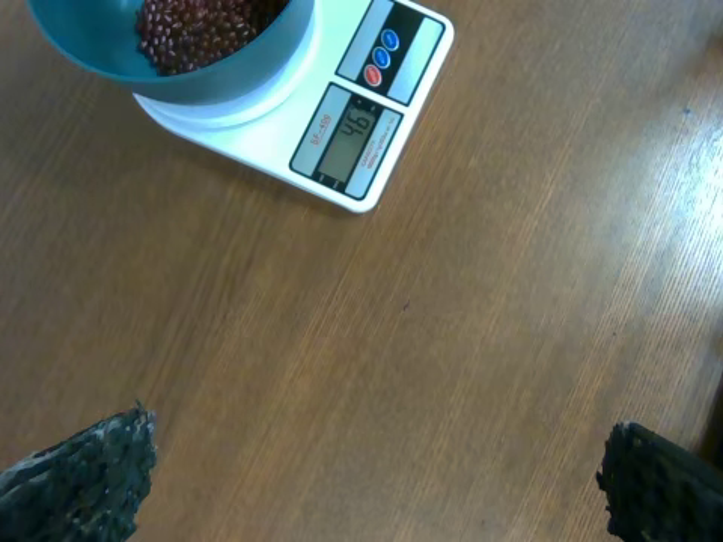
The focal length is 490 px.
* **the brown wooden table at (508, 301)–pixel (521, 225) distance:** 2.1 in
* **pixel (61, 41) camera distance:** 10.8 in
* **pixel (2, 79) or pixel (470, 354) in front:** Pixel (470, 354)
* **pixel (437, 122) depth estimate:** 13.6 in
